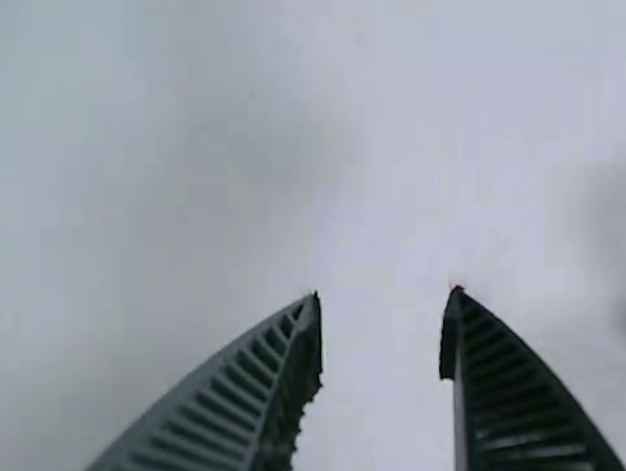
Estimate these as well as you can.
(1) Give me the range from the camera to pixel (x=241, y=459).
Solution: Around 88 mm.
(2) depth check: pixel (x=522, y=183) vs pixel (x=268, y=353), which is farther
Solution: Pixel (x=522, y=183) is the farther one.
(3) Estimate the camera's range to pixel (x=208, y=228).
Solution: I'd say 247 mm.
